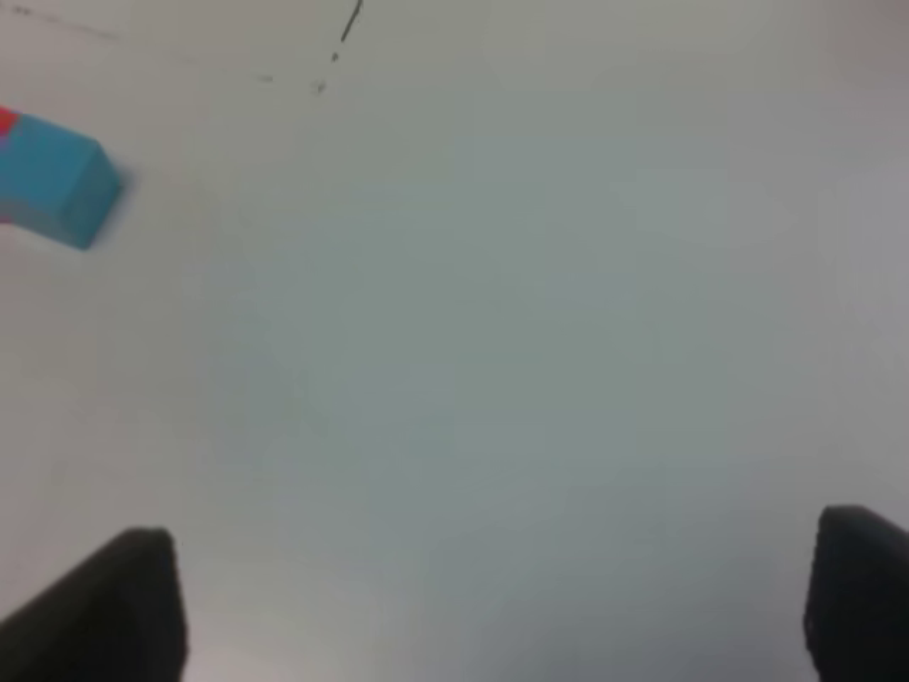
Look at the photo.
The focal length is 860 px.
Looking down the gripper's axis, the fingertips are behind the cyan-blue cube at x=54, y=181 by 30 centimeters.
To bring the tool in line with the cyan-blue cube at x=54, y=181, nudge it left.
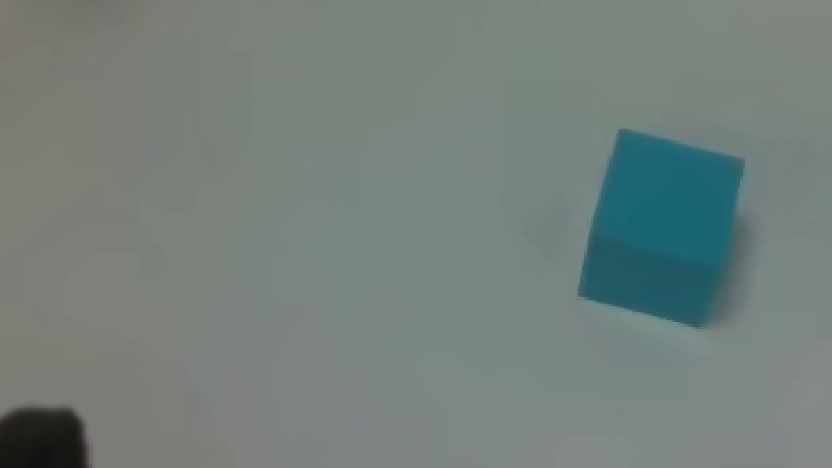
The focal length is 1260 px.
Looking down the gripper's axis, the fingertips are behind the cyan cube at x=664, y=227 by 24 centimeters.
To bring the tool in line with the cyan cube at x=664, y=227, nudge it right.
